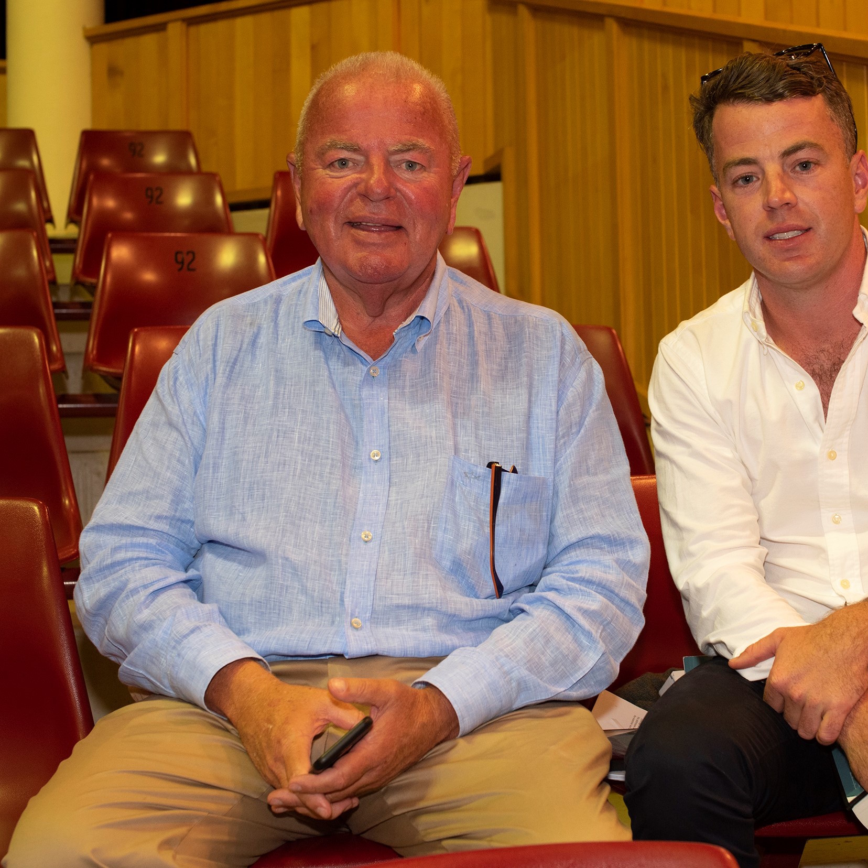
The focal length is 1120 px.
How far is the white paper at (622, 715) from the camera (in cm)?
154.7
